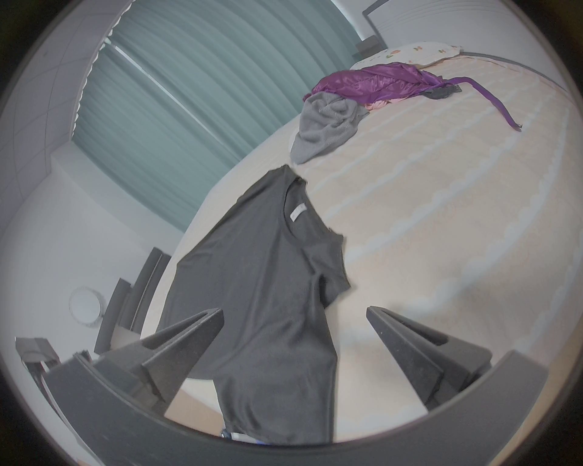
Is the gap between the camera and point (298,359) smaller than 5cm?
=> no
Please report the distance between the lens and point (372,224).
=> around 16.7cm
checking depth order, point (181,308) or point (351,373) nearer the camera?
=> point (351,373)
